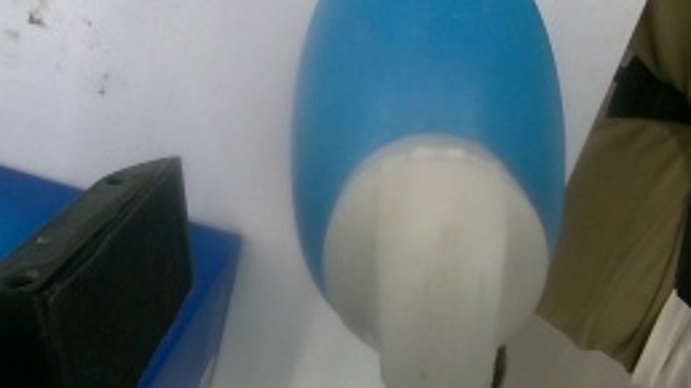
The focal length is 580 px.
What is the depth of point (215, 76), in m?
0.276
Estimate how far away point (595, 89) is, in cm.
27.1
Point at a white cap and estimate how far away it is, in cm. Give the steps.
Position in the image: (435, 247)
Endpoints: (367, 158), (495, 350)
Span in pixels = sqrt((495 - 367)^2 + (350 - 158)^2) = 231 px
Physical span ≈ 3.4 cm
Depth = focal length * physical span / span in pixels = 580 * 3.4 / 231 = 8.5 cm
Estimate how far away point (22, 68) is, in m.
0.278
